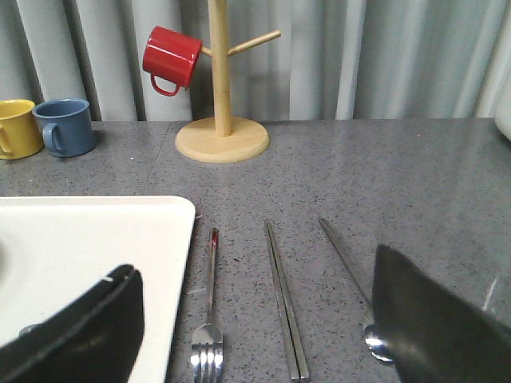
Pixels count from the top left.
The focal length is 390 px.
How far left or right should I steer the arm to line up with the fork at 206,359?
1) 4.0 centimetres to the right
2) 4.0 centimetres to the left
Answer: 2
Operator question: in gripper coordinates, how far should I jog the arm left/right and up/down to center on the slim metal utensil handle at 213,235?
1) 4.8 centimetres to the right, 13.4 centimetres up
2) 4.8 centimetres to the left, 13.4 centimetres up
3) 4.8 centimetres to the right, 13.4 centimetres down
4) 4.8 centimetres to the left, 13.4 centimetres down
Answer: 4
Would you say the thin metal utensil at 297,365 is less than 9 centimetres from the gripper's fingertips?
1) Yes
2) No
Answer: 2
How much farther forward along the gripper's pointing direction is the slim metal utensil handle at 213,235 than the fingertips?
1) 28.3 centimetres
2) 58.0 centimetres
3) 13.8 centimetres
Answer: 1
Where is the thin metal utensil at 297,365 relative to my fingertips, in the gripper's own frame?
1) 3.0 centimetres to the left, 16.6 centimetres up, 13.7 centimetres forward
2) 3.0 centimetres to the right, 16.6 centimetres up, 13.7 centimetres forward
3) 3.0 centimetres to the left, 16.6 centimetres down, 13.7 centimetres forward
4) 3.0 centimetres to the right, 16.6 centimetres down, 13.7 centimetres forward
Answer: 4
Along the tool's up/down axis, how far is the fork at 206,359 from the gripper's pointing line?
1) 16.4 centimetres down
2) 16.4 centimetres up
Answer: 1
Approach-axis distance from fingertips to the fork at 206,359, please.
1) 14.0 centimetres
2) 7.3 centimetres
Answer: 1
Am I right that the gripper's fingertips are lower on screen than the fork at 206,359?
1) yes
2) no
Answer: 2
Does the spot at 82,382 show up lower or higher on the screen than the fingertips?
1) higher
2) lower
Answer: 2
